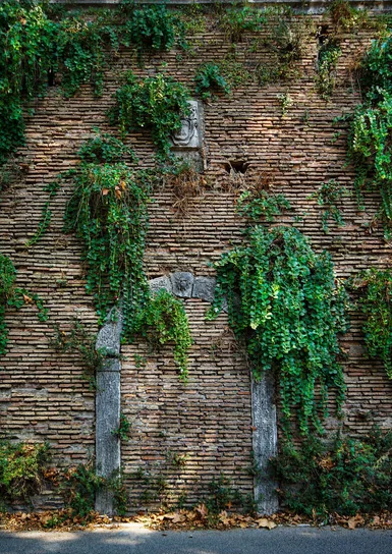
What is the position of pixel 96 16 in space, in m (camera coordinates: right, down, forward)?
(-1.38, -3.59, 7.24)

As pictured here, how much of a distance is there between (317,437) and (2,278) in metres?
4.21

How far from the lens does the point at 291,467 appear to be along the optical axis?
20.2 feet

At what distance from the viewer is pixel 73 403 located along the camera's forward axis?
249 inches

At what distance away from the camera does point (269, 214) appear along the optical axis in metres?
6.79

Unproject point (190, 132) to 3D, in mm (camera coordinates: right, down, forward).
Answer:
(-67, -1907, 6968)

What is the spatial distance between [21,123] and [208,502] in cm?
524

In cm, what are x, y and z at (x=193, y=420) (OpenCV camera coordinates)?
(-2, 170, 634)

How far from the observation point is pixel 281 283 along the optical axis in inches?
252

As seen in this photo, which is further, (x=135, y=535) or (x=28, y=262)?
(x=28, y=262)

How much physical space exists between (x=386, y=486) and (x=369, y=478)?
0.21 m

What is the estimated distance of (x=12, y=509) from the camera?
6082 mm

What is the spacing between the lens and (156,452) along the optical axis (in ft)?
20.5

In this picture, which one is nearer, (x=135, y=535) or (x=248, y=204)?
(x=135, y=535)

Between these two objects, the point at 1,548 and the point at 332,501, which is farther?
the point at 332,501

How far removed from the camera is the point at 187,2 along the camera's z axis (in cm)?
729

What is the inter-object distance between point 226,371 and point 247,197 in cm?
224

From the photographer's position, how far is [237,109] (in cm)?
709

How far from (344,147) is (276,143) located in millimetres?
916

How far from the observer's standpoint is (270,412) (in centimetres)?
637

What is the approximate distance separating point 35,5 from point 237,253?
4.26 m
